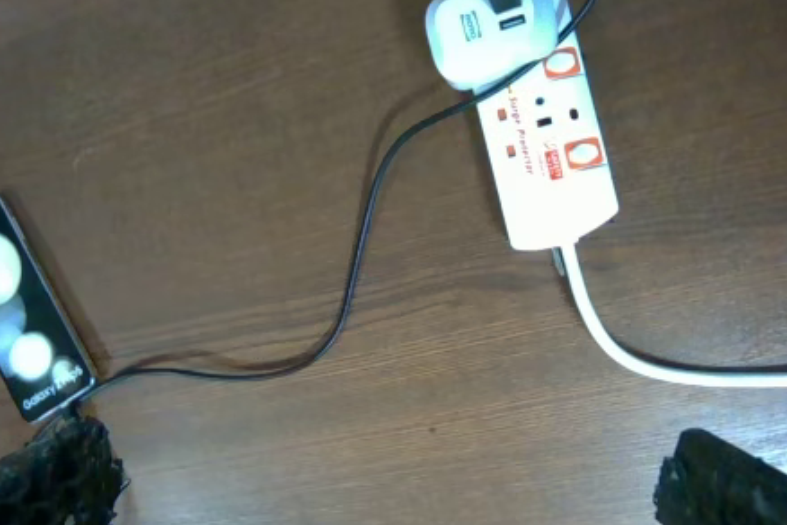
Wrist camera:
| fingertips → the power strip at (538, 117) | 28 cm |
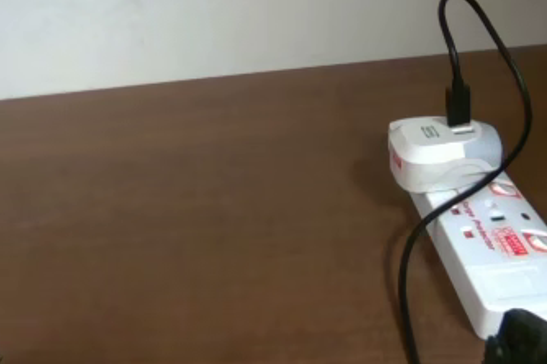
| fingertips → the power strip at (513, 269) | 25 cm |
